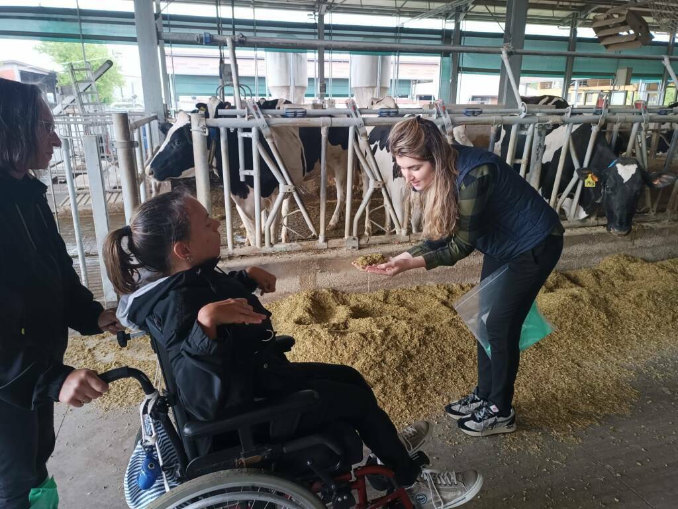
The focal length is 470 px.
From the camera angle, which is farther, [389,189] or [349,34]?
[349,34]

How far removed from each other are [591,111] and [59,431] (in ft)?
15.5

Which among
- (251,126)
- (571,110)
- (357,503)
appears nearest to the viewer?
(357,503)

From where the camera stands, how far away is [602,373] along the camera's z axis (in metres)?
2.76

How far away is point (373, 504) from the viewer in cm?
145

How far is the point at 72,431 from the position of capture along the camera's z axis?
7.41 feet

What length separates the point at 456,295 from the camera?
3766 millimetres

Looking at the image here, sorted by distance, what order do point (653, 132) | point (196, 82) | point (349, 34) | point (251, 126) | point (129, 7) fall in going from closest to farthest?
point (251, 126) → point (653, 132) → point (129, 7) → point (349, 34) → point (196, 82)

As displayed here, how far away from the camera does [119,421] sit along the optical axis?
7.62 feet

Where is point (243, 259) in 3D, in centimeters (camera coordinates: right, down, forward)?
(-70, 4, 348)

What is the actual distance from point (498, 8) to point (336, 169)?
1166 centimetres

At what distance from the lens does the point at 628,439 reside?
2227mm

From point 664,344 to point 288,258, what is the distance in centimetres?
260

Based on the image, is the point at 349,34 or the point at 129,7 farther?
the point at 349,34

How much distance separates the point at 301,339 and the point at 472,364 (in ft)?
3.41

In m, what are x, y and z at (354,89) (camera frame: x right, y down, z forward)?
(0.42, -4.41, 12.67)

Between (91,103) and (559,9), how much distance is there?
13.0m

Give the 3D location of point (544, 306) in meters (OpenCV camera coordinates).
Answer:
(1.49, 0.38, 3.43)

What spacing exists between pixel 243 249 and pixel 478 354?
191 centimetres

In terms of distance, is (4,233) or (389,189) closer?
(4,233)

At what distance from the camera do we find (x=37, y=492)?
1.30 m

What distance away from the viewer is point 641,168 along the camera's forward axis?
3.87m

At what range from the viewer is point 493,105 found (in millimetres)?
5676
